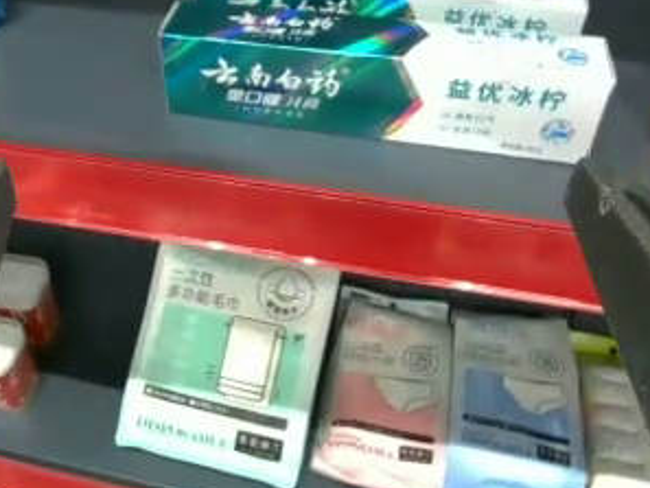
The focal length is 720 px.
What's the distance between the surface at (454, 64) and the surface at (187, 202)? [centimetres] No need to be exact. Digits only.

14

Which is more close to camera, the surface at (454, 64) or the surface at (344, 384)?

surface at (454, 64)

Is the surface at (401, 33) or the surface at (228, 368) the nearer one?

surface at (401, 33)

Estimate depth: the surface at (561, 123). [centimetres] No need to be exact. Digits only.

34

